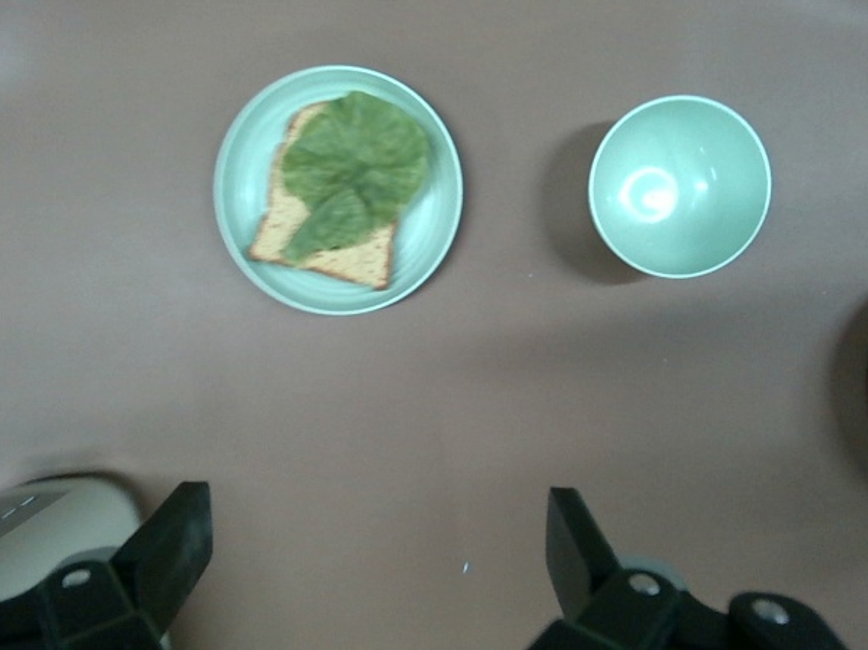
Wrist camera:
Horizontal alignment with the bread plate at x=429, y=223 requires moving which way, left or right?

For the bread plate at x=429, y=223, it's right.

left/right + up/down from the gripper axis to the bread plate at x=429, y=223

Move the gripper 1 inch right and 4 inches up.

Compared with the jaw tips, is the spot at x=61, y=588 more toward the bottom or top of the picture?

The spot at x=61, y=588 is nearer the bottom of the picture than the jaw tips.

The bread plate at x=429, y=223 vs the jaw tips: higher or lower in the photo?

In the photo, the bread plate at x=429, y=223 appears higher than the jaw tips.

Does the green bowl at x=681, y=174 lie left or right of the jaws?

Right, no doubt.

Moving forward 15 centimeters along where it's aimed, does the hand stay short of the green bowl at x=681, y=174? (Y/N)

Y

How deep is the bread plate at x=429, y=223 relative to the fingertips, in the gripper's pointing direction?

Roughly 12 inches ahead of the tips.

